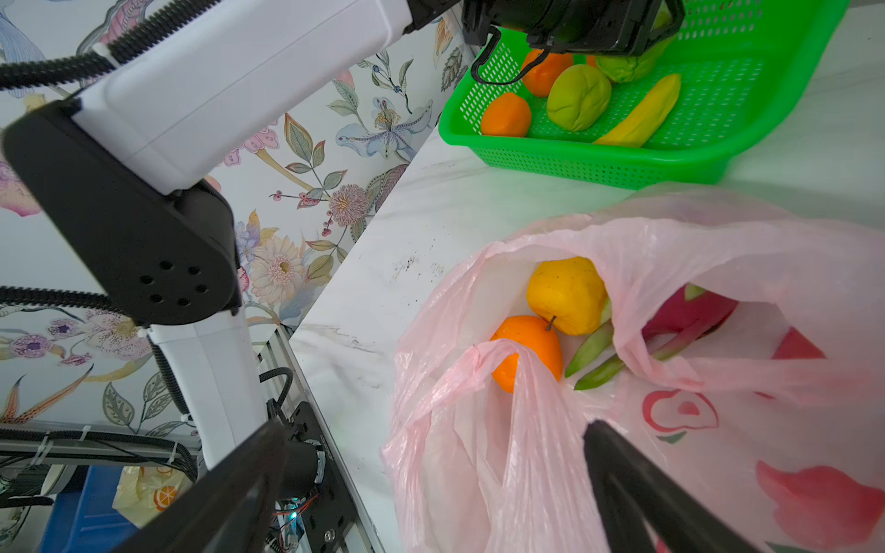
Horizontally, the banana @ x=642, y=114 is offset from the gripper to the right.
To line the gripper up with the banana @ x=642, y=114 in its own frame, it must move 0.070m up.
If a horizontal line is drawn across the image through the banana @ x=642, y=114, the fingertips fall below it.
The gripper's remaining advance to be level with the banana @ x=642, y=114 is 0.313m.
